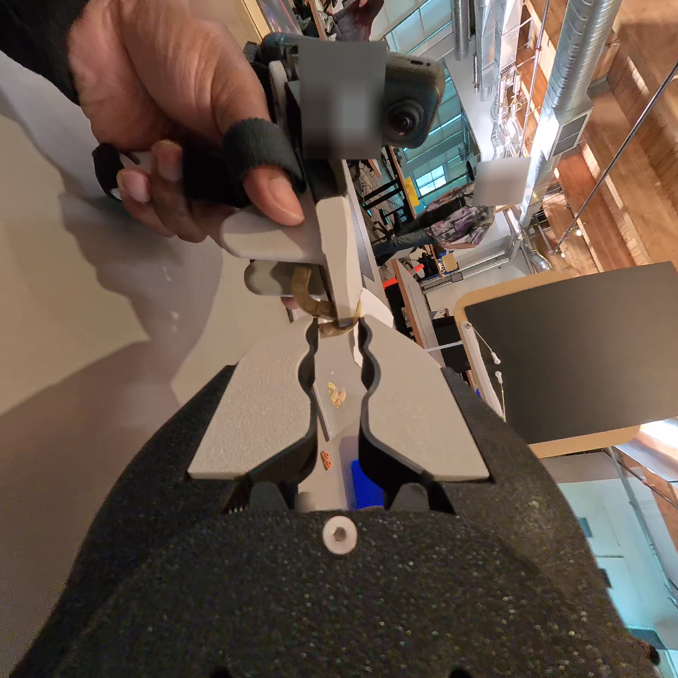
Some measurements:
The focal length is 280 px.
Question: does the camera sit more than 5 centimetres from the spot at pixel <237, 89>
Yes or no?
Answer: Yes.

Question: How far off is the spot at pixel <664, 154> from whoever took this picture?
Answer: Its depth is about 316.9 centimetres.

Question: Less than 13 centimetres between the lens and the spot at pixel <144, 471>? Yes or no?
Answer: Yes.

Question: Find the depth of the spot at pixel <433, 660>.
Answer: That's 3.8 centimetres.

